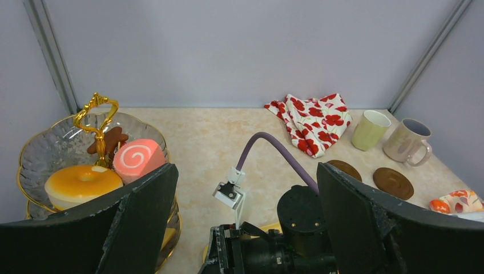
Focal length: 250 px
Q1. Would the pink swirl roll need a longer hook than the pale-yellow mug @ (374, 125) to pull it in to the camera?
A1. no

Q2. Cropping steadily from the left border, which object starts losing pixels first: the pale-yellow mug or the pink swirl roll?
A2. the pink swirl roll

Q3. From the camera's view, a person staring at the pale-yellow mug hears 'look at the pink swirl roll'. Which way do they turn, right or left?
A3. left

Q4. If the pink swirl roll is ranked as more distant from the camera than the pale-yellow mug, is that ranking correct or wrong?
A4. wrong

